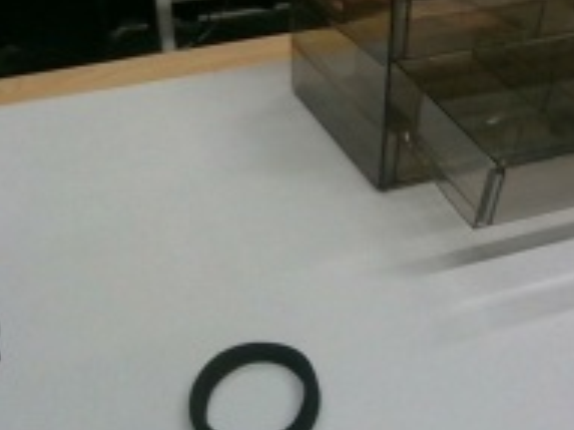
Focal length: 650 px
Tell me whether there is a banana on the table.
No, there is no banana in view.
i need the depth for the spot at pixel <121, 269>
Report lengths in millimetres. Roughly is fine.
About 297 millimetres.
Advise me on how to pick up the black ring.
Pinch one side of its band gently between the fingers and lift straight up.
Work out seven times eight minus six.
Fifty
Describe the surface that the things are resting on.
A pale grey tabletop with a wooden edge
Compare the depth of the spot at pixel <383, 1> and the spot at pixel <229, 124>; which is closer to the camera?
The spot at pixel <383, 1>.
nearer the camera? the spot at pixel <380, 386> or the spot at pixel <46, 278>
The spot at pixel <380, 386>.
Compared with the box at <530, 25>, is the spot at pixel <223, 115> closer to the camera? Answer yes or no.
No.
